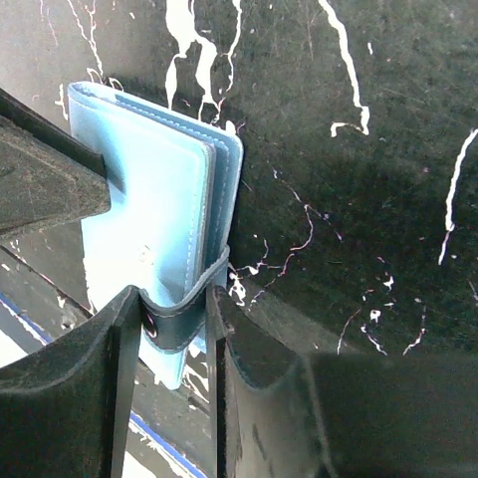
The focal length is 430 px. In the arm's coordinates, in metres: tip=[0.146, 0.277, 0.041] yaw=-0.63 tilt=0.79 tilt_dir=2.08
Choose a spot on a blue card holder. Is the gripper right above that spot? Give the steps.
Blue card holder: at (156, 241)
Spot straight below the gripper: (171, 294)
Gap right in the image ≈ -0.014 m
Gap up in the image ≈ 0.012 m
Image right, in the arm's axes = (cos(yaw), sin(yaw)) = (cos(-0.63), sin(-0.63)) = (0.808, -0.589)
Image up, in the arm's axes = (-sin(yaw), cos(yaw)) = (0.589, 0.808)
Move = gap right × image right + gap up × image up = -0.014 × (0.808, -0.589) + 0.012 × (0.589, 0.808) = (-0.004, 0.018) m
New position = tip + move = (0.146, 0.277) + (-0.004, 0.018) = (0.142, 0.295) m
Length of the move = √((-0.004)² + 0.018²) = 0.018 m
Lined up (within 0.02 m)? 0.018 < 0.02, so yes
